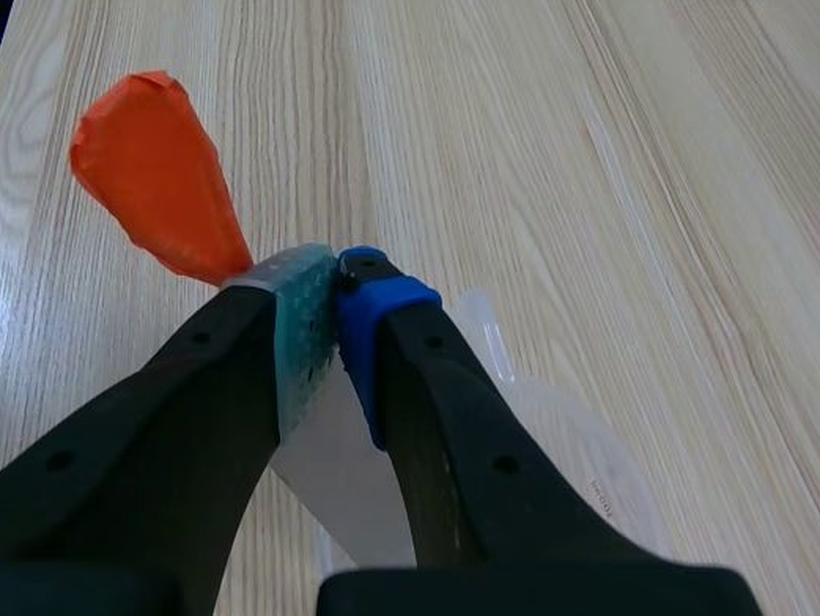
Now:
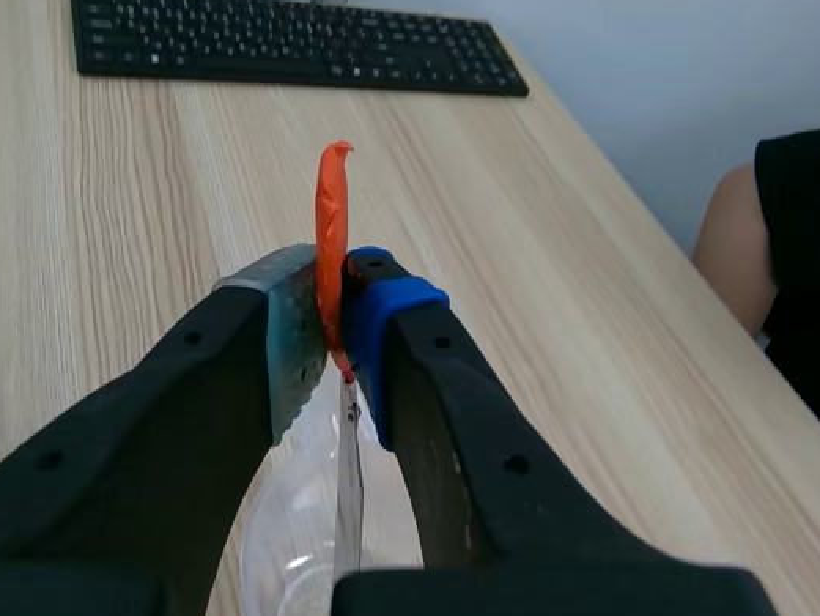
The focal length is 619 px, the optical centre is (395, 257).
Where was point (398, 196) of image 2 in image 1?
[586, 100]
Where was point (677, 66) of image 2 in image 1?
out of view
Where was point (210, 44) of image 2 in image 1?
out of view
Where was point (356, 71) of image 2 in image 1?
out of view
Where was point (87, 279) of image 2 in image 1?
[229, 167]
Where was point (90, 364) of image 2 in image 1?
hidden
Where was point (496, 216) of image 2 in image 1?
[709, 132]
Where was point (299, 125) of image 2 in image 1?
[476, 12]
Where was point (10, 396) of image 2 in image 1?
[142, 279]
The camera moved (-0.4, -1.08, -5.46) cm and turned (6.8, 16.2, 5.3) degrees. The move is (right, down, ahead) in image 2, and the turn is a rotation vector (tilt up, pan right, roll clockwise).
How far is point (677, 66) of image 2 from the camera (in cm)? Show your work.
In image 1: out of view, so can't triangulate
Estimated depth ≈ 68.9 cm
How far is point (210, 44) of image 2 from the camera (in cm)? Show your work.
In image 1: out of view, so can't triangulate
Estimated depth ≈ 50.3 cm
